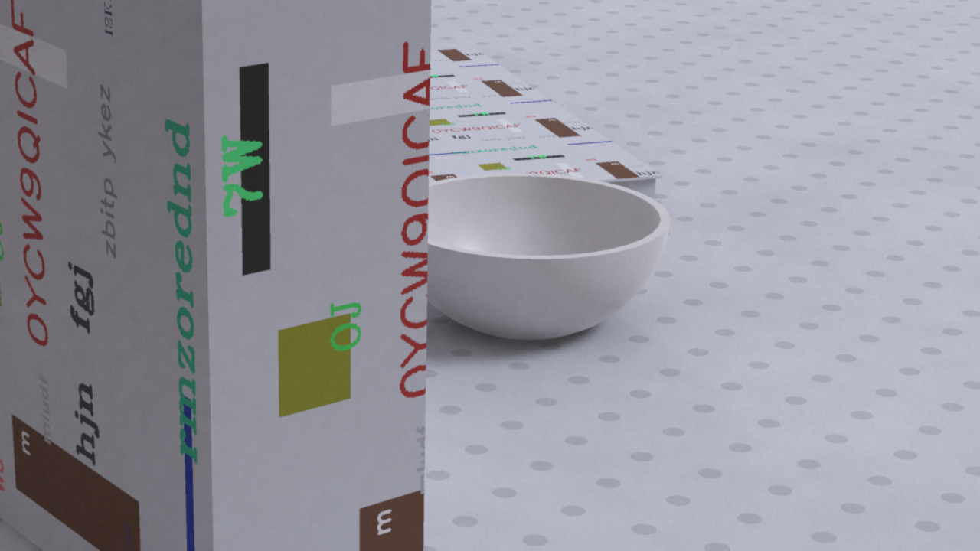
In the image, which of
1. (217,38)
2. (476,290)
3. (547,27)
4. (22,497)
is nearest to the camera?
(217,38)

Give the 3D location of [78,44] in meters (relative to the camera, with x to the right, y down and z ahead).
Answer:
(-0.085, -0.048, 0.449)

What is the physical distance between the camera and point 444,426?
589 millimetres

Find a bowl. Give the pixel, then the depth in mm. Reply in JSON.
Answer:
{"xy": [538, 229], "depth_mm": 698}

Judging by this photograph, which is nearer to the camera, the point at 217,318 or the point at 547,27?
the point at 217,318

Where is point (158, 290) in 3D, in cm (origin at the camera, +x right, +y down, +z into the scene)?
(-6.7, 0.3, 44.2)

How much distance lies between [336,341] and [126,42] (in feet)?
0.245

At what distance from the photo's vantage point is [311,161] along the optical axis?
0.433 meters

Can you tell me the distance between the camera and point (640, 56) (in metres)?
1.007

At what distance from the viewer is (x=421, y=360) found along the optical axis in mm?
466

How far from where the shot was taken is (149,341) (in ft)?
1.473

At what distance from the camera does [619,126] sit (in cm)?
88.8

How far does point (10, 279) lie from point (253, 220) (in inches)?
3.73

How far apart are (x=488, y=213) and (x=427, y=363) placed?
80 mm

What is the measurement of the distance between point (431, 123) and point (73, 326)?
383 millimetres

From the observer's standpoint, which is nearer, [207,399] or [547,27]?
[207,399]

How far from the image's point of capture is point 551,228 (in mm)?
698

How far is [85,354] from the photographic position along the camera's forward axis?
0.474 m
